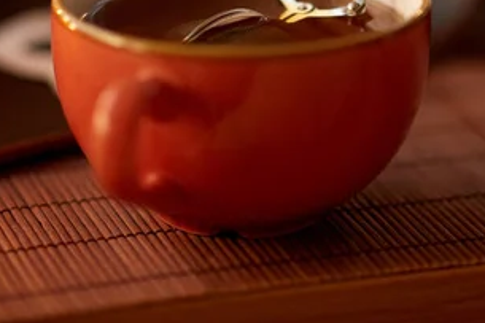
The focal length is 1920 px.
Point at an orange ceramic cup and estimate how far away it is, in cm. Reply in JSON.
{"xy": [237, 94], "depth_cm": 47.0}
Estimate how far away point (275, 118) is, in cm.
47.3
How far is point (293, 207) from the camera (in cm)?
48.8
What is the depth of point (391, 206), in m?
0.529
